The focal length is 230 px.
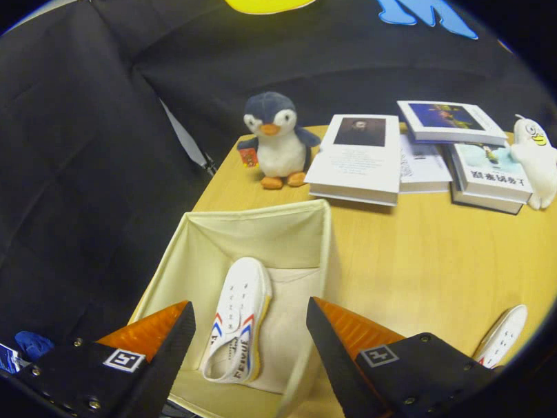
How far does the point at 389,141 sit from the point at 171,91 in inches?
31.87

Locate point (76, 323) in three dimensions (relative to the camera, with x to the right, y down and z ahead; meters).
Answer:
(-0.685, 0.457, 0.440)

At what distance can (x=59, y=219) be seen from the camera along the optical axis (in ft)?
1.504

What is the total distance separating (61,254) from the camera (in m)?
0.456

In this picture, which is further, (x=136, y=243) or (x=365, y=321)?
(x=136, y=243)

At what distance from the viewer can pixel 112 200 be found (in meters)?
0.641

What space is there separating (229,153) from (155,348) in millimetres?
735

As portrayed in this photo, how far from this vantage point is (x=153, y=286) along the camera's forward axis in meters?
0.223

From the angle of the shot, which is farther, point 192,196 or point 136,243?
point 192,196

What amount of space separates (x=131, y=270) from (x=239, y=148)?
66.7 cm

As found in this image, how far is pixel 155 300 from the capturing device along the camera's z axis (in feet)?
0.717

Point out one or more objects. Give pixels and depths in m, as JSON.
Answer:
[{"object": "open storage box", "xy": [187, 250], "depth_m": 0.285}, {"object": "table", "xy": [422, 250], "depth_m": 0.314}]

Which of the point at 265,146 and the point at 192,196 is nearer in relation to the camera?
the point at 265,146

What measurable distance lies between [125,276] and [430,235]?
0.941 meters

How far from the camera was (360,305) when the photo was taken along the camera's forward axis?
29.8 centimetres

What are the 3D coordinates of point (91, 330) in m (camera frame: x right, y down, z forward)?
(-0.650, 0.499, 0.479)

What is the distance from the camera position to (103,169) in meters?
0.595

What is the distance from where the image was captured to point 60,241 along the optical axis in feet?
1.497
